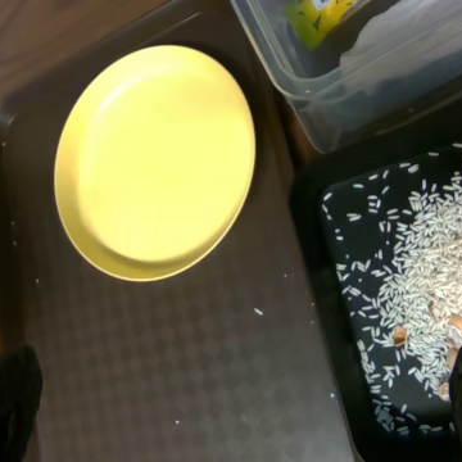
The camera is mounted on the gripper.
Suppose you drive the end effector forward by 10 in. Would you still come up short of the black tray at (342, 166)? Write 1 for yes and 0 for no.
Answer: 0
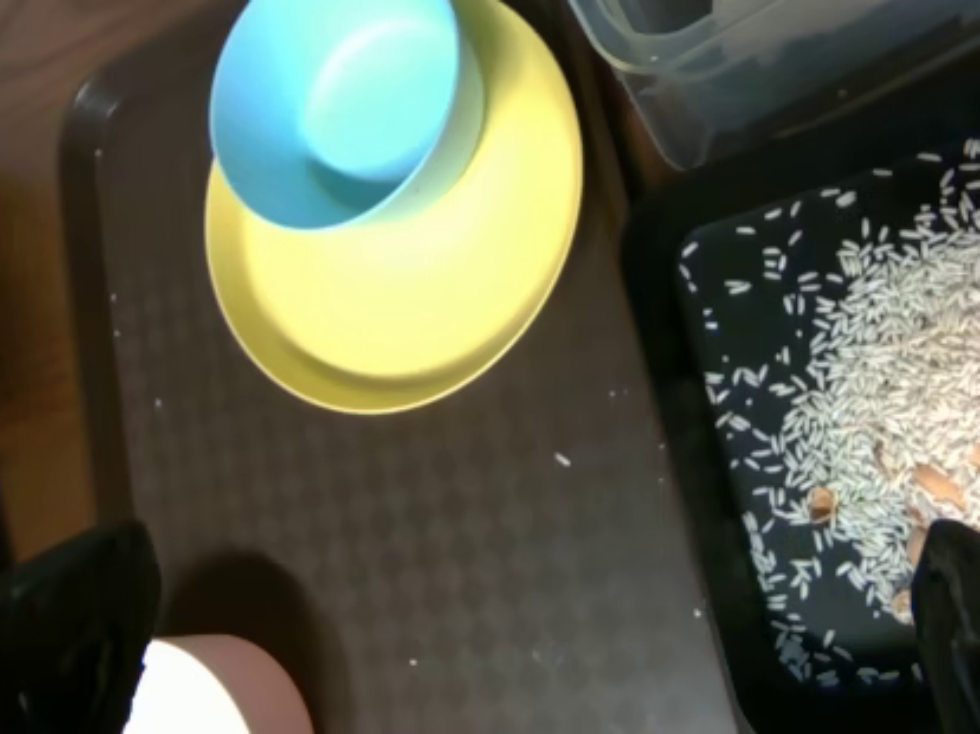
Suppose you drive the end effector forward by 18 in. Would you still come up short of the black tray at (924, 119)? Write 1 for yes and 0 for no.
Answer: 0
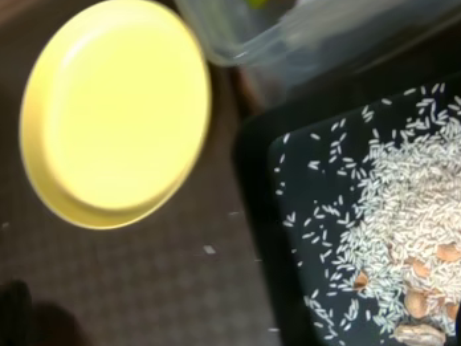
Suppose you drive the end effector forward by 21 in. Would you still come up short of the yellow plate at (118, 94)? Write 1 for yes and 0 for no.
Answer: 0
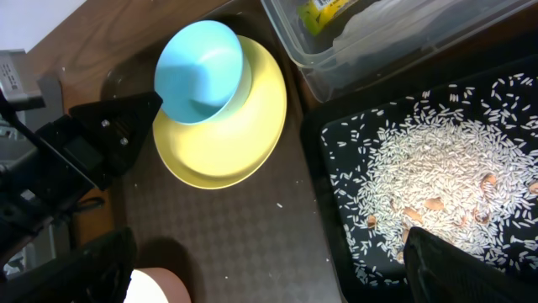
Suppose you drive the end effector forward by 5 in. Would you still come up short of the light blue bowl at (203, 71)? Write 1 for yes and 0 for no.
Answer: 1
